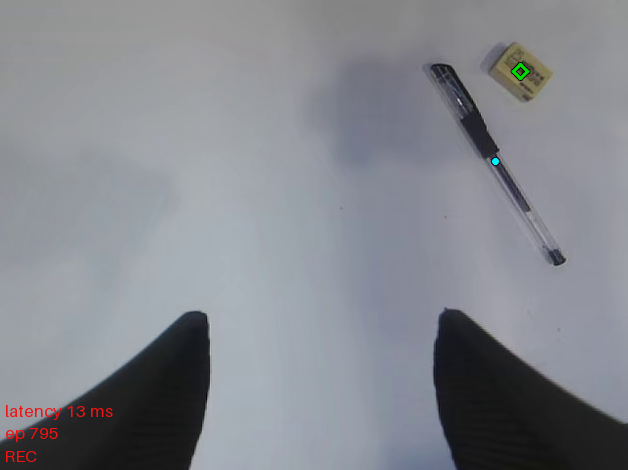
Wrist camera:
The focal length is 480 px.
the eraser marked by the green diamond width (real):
33 mm
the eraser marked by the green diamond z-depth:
305 mm
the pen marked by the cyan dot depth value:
313 mm
